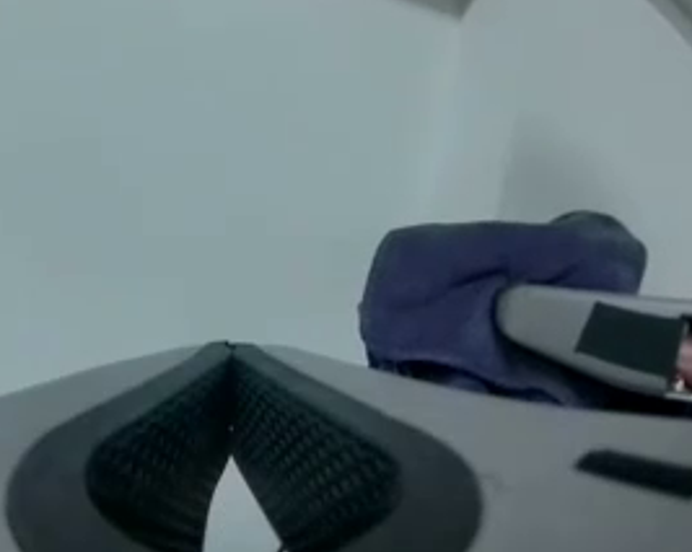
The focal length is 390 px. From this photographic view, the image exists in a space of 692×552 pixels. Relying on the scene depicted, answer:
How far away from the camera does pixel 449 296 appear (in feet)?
0.602

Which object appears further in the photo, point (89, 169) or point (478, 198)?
point (478, 198)

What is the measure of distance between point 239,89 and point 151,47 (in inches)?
3.98

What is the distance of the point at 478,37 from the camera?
40.8cm

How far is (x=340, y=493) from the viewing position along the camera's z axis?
8.6cm

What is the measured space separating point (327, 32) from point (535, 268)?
1.088 feet

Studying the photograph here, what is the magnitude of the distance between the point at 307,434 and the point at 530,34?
0.425 meters

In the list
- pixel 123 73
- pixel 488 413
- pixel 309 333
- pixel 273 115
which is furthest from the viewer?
pixel 309 333

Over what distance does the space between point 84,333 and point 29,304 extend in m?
0.068

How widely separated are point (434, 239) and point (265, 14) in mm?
311

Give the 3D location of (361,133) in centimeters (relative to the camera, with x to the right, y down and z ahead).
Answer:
(2.2, -15.4, 42.1)

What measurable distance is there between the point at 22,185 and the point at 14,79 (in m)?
0.112

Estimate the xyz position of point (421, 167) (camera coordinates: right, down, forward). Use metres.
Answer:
(0.093, -0.124, 0.466)

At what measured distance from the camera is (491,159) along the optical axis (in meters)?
0.401

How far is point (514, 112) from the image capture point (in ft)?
1.219

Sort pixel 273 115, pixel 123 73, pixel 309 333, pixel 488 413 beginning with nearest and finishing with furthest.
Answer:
pixel 488 413 → pixel 123 73 → pixel 273 115 → pixel 309 333

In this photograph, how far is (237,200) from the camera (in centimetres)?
39.0

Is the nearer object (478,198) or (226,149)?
(226,149)

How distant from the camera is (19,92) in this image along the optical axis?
0.262 meters

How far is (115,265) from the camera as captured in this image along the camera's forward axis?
1.192 feet

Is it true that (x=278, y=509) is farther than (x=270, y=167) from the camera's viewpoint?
No

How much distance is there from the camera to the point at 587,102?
1.352 ft

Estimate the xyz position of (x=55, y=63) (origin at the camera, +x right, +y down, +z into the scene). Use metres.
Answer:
(-0.276, -0.195, 0.267)
